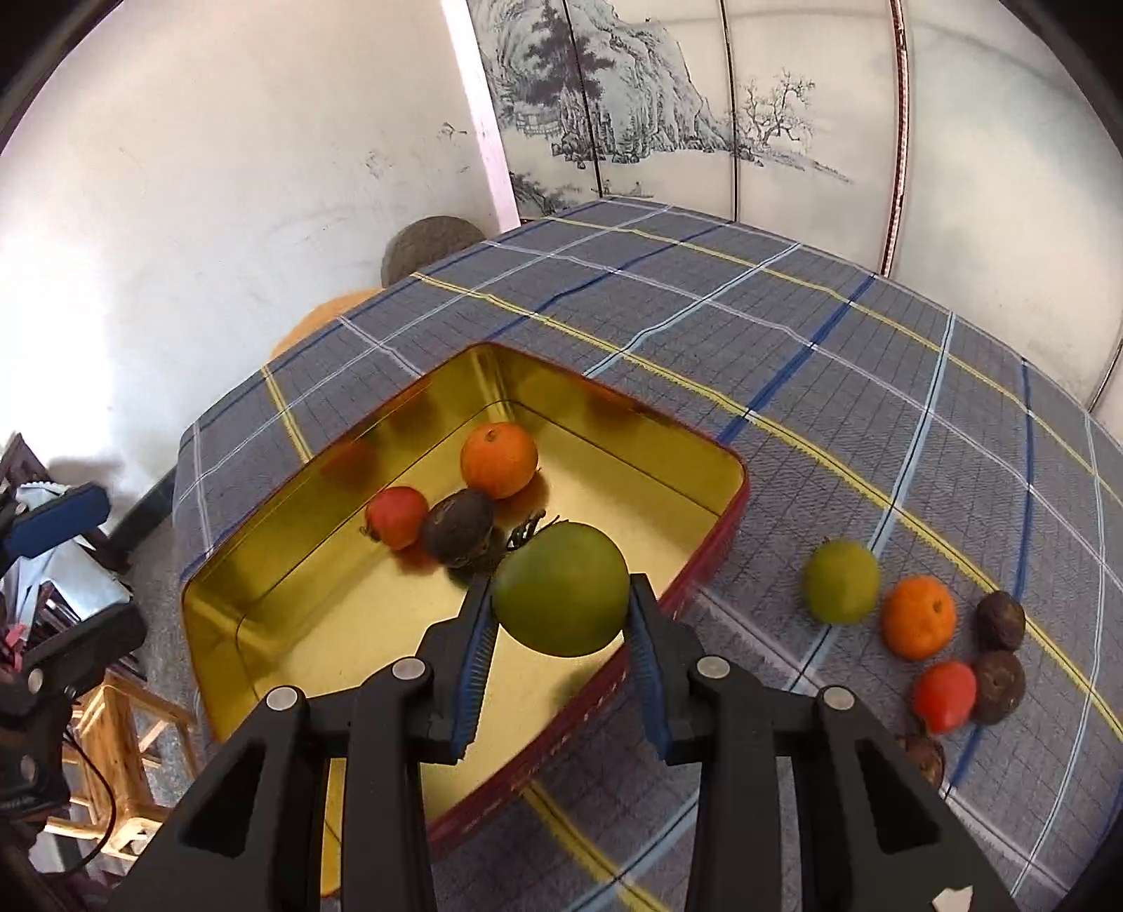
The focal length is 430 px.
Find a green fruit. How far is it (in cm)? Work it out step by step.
Position in the image: (559, 593)
Edges: (511, 635), (620, 552)
Apparent size = √((620 − 511)² + (635 − 552)²) = 137 px
Actual size ≈ 3.5 cm
Depth = focal length × actual size ÷ apparent size = 430 × 3.5 ÷ 137 = 11.0 cm
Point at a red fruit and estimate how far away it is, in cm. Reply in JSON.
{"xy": [395, 511], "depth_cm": 19.9}
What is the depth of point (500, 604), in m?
0.11
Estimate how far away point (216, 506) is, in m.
0.27
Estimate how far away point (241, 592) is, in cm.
19.2
